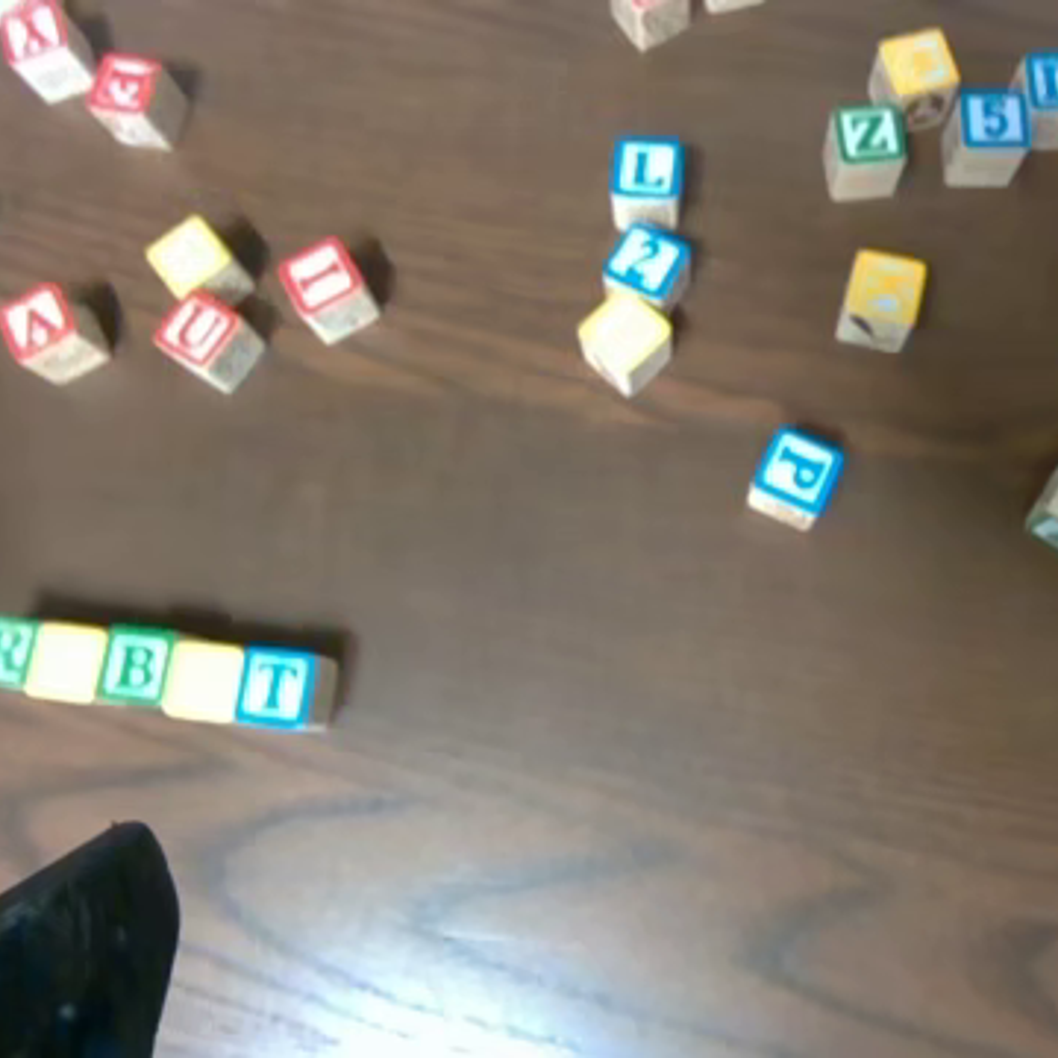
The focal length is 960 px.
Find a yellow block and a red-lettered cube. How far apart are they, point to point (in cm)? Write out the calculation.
Yellow block: at (66, 656), depth ≈ 39.3 cm
Red-lettered cube: at (210, 342), depth ≈ 42.2 cm
Gap across the image ≈ 14.4 cm
Depth gap = 42.2 - 39.3 = 2.9 cm
Straight-line distance = √(gap across the image² + depth gap²) = √(14.4² + 2.9²) = 14.7 cm
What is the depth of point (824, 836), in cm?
39.0
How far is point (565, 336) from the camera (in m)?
0.446
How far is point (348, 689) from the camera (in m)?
0.414
